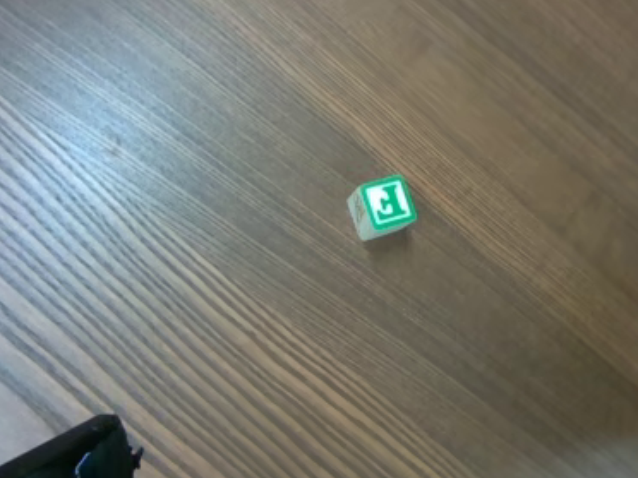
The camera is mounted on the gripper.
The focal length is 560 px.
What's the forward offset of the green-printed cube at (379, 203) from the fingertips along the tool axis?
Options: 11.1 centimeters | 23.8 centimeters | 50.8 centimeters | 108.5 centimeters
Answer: 23.8 centimeters
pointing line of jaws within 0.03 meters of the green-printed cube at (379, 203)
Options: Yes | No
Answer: No
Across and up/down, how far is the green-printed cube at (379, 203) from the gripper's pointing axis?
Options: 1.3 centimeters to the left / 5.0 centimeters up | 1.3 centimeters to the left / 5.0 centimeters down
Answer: 1.3 centimeters to the left / 5.0 centimeters down
